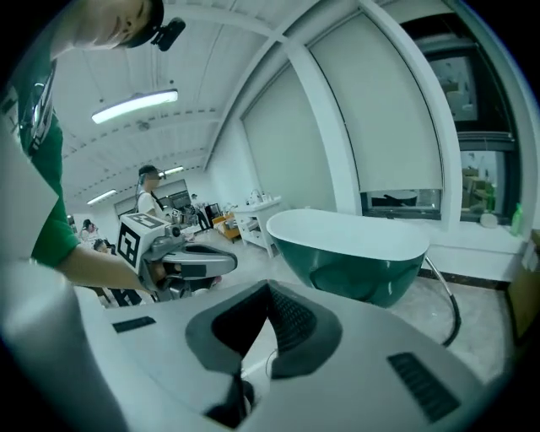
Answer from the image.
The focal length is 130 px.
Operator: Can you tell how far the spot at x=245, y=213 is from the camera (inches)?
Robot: 75.2 inches from the camera.
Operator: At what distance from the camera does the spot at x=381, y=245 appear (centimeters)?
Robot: Close to 72.3 centimeters.
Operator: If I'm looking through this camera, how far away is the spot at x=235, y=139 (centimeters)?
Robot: Close to 229.0 centimeters.
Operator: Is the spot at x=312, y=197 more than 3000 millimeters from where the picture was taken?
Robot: nope
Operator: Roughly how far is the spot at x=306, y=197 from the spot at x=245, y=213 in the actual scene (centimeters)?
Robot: Estimated: 92.7 centimeters.
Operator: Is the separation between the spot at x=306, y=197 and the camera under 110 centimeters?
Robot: nope
